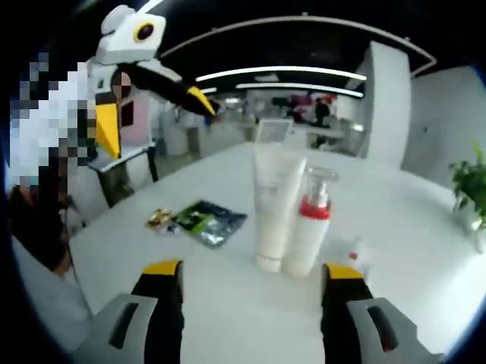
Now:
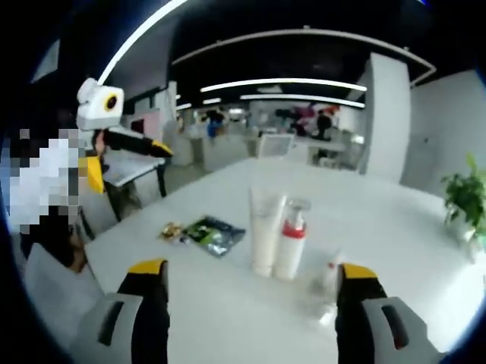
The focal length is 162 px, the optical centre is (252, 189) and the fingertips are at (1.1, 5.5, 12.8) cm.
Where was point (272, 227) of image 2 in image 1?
[286, 205]
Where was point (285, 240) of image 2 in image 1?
[303, 222]
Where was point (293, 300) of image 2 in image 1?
[308, 301]
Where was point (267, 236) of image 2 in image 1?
[278, 218]
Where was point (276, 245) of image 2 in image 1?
[290, 230]
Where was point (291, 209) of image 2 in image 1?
[313, 179]
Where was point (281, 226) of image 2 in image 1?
[298, 203]
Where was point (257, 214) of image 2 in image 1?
[265, 186]
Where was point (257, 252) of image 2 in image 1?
[264, 240]
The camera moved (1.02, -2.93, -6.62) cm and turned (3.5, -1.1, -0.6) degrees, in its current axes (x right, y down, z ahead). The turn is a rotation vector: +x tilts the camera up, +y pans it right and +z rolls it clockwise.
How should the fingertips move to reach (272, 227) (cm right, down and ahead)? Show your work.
Match in image 1: (286, 205)
Lens distortion: small
With the camera's turn undone = (286, 205) rotated by (-3.5, 1.1, 0.6) degrees = (289, 216)
Parallax in x = 289 − 272 = 17 px
Pixels from centre = 289 − 252 = 37 px
Depth = (focal length × move right − pixels from centre × move ahead) / parallax = (162 × 1.02 − 37 × (-6.62)) / 17 = (165.24 − (-244.94)) / 17 = 410.18 / 17 = 24.1 cm
Right of the camera = (x − centre x) × depth / focal length = (272 − 252) × 24.1 / 162 = 3.0 cm
Down from the camera = (y − centre y) × depth / focal length = (227 − 189) × 24.1 / 162 = 5.7 cm
From the fingertips = (right, down, depth) − fingertips = (3.0, 5.7, 24.1) − (1.1, 5.5, 12.8) = (1.9, 0.2, 11.3) cm
Between the fingers? no
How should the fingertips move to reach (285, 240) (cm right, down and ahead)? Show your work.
Match in image 1: (303, 222)
Lens distortion: small
With the camera's turn undone = (303, 222) rotated by (-3.5, 1.1, 0.6) degrees = (307, 233)
Parallax in x = 307 − 285 = 22 px
Pixels from centre = 307 − 252 = 55 px
Depth = (focal length × move right − pixels from centre × move ahead) / parallax = (162 × 1.02 − 55 × (-6.62)) / 22 = (165.24 − (-364.1)) / 22 = 529.34 / 22 = 24.1 cm
Right of the camera ≈ 5.2 cm
Down from the camera ≈ 7.9 cm
From the fingertips = (right, down, depth) − fingertips = (5.2, 7.9, 24.1) − (1.1, 5.5, 12.8) = (4.1, 2.4, 11.3) cm
Between the fingers? no
